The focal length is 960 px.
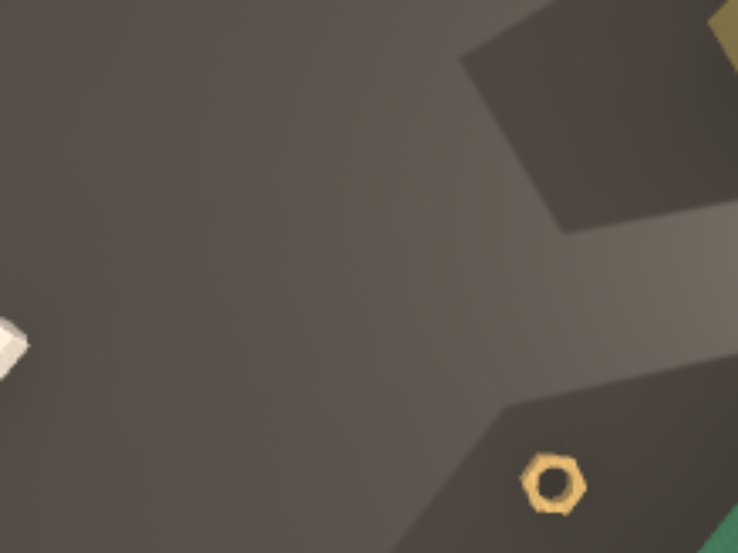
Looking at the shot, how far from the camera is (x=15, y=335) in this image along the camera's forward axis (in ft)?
0.55

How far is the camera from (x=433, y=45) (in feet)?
0.58

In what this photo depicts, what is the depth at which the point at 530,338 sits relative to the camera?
0.564 feet

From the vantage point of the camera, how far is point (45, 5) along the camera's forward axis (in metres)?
0.18

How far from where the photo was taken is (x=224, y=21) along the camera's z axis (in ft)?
0.58

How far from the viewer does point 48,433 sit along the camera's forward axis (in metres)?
0.17

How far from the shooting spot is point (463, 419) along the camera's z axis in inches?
6.74

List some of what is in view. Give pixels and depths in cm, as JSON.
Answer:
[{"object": "nut", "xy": [571, 483], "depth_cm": 16.7}]
